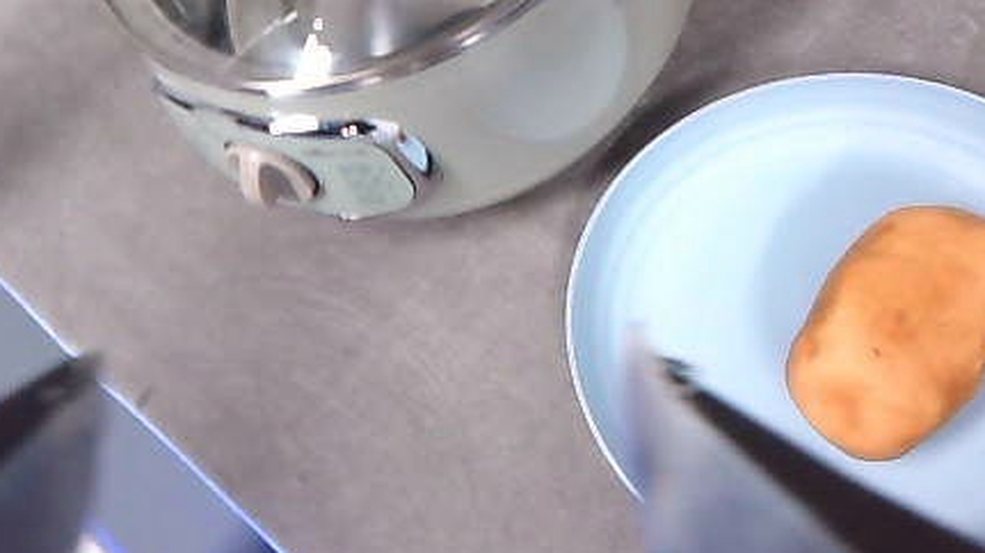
What depth would a depth sensor at the camera report for the potato, in inches? Round it. Just the number.
13

What size is the potato along its longest edge, in inches? Round it. Just the number.
4

Find the distance between the potato at (892, 350) and the plate at (714, 238). In inches, please. Round it. Just the number.
4

Depth of the plate from the viewer, in inches? Round it. Just the number.
16

